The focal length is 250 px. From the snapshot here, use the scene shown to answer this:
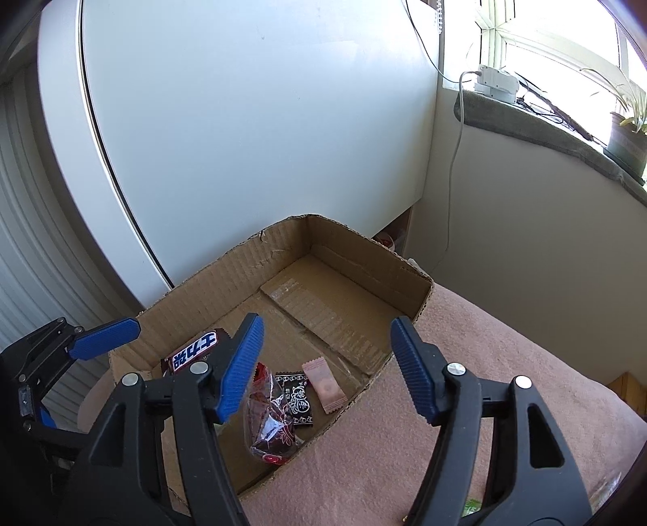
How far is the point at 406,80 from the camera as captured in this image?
13.87 inches

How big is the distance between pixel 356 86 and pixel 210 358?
356 mm

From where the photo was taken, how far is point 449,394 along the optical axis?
0.064m

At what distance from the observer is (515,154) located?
1.270 ft

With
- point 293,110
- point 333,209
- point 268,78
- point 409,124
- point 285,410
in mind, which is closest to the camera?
point 285,410

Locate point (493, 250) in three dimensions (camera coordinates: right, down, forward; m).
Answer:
(0.423, -0.013, 0.525)

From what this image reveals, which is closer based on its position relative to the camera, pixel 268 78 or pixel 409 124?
pixel 268 78

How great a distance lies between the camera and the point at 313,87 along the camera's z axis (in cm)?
24.5

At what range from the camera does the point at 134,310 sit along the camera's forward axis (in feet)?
1.089

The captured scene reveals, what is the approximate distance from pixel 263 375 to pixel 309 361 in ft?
0.205

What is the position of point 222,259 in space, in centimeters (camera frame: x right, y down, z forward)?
(-9.9, 0.4, 22.7)

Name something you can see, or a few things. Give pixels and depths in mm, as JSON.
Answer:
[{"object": "open cardboard box", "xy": [226, 275], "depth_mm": 235}, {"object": "pink cloth", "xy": [519, 355], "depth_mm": 188}, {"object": "pink candy packet", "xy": [324, 384], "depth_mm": 191}]

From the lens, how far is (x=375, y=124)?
1.175ft

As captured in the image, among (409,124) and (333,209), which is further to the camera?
(409,124)

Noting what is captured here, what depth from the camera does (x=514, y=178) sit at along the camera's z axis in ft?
1.355

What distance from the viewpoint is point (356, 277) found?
10.60 inches

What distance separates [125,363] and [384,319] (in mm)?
258

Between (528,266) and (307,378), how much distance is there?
0.586 meters
